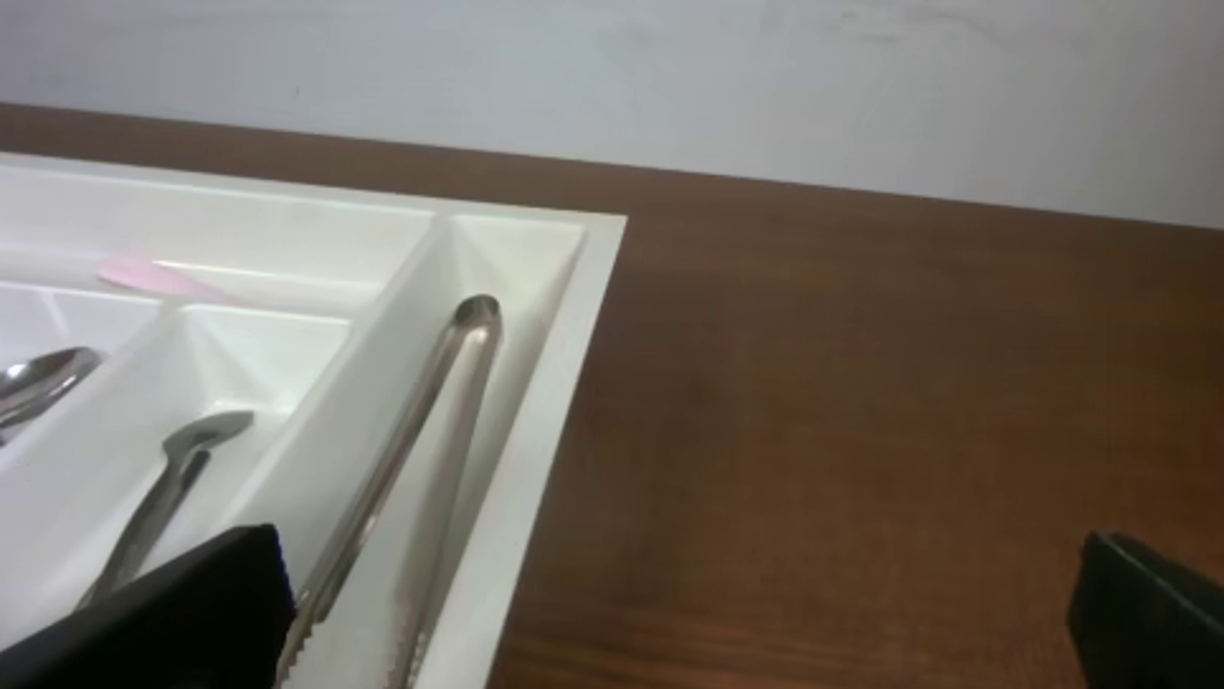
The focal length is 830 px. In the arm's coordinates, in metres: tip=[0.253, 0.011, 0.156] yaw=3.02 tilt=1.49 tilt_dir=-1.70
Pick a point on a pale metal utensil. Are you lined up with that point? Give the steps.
Pale metal utensil: pixel (198, 436)
Going straight down, the gripper lands: below the picture
Error right in the picture ≈ -0.189 m
Error up in the picture ≈ 0.196 m
Picture right, in the arm's axes = (cos(yaw), sin(yaw)) = (cos(3.02), sin(3.02)) = (-0.993, 0.121)
Picture up, in the arm's axes = (-sin(yaw), cos(yaw)) = (-0.121, -0.993)
Move = error right · picture right + error up · picture up = -0.189 · (-0.993, 0.121) + 0.196 · (-0.121, -0.993) = (0.164, -0.217) m
Goal = tip + move = (0.253, 0.011) + (0.164, -0.217) = (0.417, -0.206) m
Length of the move = √(0.164² + (-0.217)²) = 0.272 m
Lined up (within 0.02 m)? 0.272 ≥ 0.02, so no
